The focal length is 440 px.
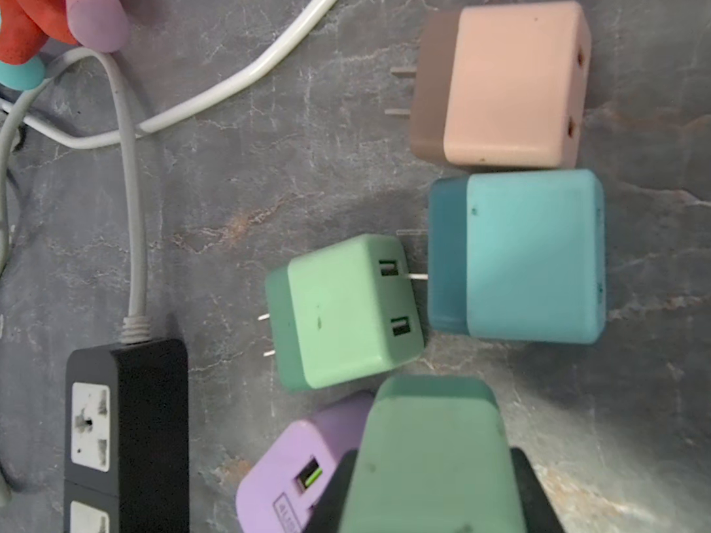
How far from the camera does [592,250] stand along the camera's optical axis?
0.319ft

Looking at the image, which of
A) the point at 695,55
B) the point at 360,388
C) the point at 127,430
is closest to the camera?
the point at 695,55

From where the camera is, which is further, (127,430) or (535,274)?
(127,430)

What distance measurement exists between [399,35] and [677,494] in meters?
0.16

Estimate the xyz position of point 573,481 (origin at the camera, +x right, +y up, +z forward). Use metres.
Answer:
(0.063, -0.058, 0.124)

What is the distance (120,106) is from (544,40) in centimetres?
23.7

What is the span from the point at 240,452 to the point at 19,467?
23.3cm

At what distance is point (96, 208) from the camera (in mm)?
301

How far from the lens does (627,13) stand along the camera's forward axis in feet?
0.36

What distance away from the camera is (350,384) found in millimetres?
175

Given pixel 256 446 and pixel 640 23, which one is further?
pixel 256 446

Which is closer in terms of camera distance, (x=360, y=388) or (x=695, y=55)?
(x=695, y=55)

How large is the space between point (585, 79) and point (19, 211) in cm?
40.4

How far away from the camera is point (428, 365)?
6.04 inches

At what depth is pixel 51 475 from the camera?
33.1 centimetres

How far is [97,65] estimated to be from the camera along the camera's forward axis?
1.000ft

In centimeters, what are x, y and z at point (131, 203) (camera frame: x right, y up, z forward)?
(-11.1, 3.1, 24.5)

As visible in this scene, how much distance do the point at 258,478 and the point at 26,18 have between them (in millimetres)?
286

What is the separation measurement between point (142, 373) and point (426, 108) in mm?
175

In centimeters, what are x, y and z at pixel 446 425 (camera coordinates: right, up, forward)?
(1.6, -2.6, 7.8)

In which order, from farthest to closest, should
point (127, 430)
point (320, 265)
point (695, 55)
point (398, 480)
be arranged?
point (127, 430) > point (320, 265) > point (695, 55) > point (398, 480)

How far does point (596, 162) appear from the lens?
11.7cm

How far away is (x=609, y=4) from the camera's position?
11.3 cm
